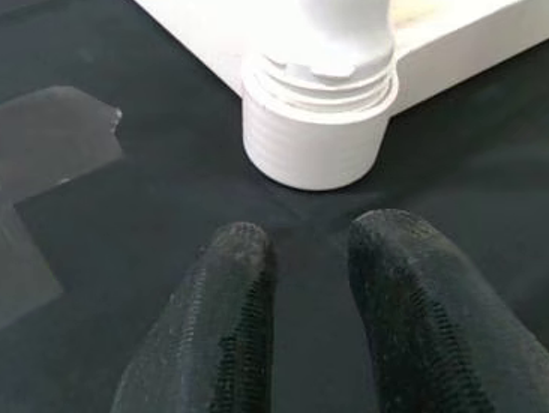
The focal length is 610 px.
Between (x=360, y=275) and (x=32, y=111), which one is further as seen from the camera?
(x=32, y=111)

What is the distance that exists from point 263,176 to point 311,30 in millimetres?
67

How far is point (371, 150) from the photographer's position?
20.8 cm

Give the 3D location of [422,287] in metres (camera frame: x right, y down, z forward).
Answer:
(0.018, 0.010, 0.075)

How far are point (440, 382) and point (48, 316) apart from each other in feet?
0.465

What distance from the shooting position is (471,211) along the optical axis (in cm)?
21.6

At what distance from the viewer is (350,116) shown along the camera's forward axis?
0.187m

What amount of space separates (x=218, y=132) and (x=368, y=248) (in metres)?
0.153

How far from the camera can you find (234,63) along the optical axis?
0.235 m

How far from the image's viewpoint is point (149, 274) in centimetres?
19.3

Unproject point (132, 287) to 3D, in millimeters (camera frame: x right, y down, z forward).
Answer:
(-43, 24, 189)

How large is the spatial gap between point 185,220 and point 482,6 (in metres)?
0.138

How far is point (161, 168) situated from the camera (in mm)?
223

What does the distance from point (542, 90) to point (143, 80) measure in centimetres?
17.2

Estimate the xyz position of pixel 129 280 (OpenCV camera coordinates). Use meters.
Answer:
(-0.044, 0.022, 0.191)

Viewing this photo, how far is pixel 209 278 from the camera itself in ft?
0.264

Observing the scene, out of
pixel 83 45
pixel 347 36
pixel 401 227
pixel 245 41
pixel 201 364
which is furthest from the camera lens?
pixel 83 45

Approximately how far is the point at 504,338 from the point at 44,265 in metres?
0.158

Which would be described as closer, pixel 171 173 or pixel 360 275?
pixel 360 275

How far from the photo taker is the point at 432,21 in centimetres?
22.3

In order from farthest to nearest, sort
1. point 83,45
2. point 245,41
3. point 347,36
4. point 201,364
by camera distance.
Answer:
point 83,45 → point 245,41 → point 347,36 → point 201,364

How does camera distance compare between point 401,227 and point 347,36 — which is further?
point 347,36

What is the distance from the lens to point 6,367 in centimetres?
16.9
